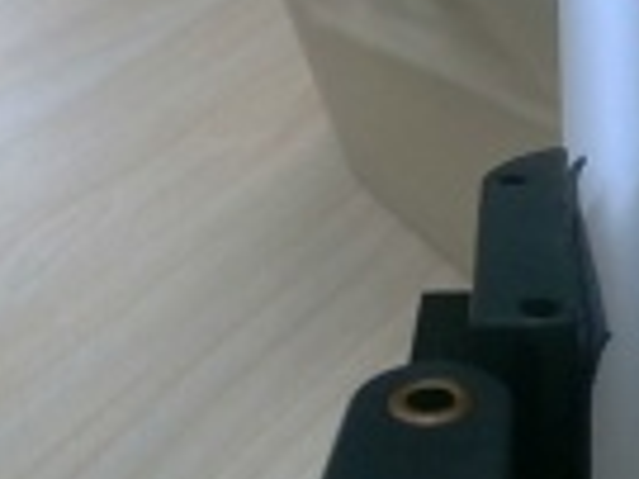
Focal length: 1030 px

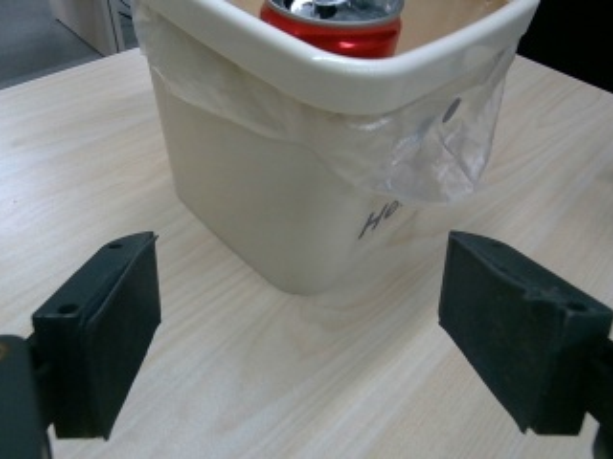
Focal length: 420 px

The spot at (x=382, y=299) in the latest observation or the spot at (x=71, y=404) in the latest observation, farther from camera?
The spot at (x=382, y=299) in the latest observation.
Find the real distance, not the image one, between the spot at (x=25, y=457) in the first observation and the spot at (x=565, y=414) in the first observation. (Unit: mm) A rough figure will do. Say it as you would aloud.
Two hundred forty-six millimetres.
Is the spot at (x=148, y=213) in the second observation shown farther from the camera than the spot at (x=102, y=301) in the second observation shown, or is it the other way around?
The spot at (x=148, y=213) in the second observation shown.
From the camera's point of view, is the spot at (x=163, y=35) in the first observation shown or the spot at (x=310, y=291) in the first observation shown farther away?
The spot at (x=163, y=35) in the first observation shown.
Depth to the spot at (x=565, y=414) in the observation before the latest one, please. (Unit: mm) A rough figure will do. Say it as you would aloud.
Seventy-five millimetres.
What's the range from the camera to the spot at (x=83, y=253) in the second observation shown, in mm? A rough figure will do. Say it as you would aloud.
Two hundred forty-eight millimetres.
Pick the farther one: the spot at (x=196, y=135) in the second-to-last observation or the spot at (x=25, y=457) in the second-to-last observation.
The spot at (x=196, y=135) in the second-to-last observation.
